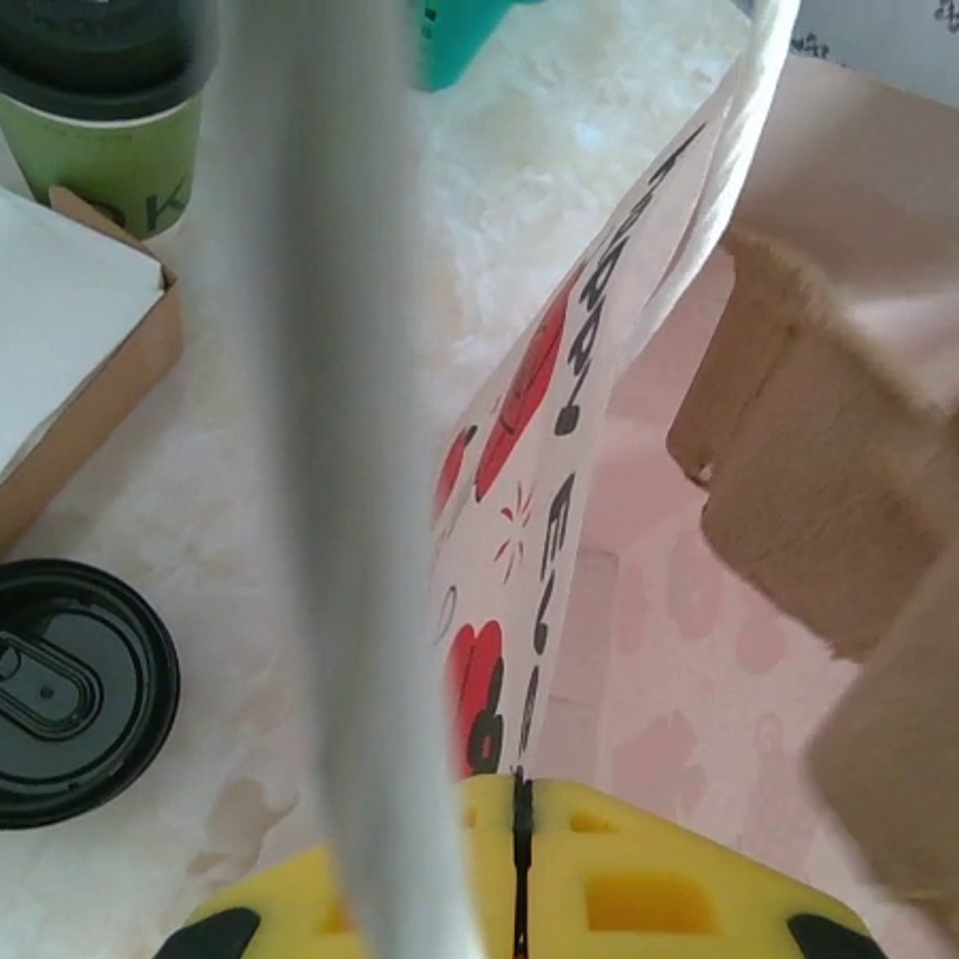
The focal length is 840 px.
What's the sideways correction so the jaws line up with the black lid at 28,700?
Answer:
left: 17.4 cm
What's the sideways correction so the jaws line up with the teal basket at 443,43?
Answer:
left: 4.1 cm
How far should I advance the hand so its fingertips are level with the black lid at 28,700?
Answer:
approx. 16.4 cm
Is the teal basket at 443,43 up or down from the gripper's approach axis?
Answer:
up
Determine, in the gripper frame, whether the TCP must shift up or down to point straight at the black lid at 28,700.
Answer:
down
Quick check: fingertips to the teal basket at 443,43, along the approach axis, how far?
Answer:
approx. 40.5 cm
